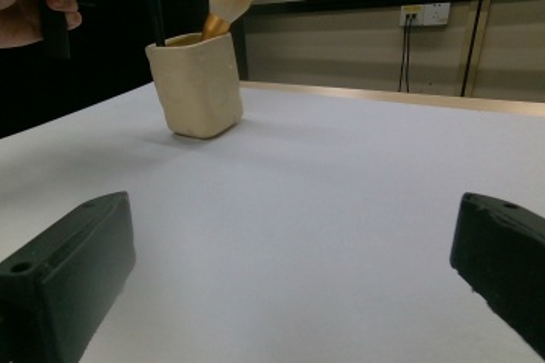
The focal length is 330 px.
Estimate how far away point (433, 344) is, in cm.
15.6
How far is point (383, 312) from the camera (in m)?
0.174
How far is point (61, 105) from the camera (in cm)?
82.5
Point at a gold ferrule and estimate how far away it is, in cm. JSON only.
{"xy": [215, 26], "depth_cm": 36.8}
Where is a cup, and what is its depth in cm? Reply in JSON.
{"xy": [194, 64], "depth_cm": 34.5}
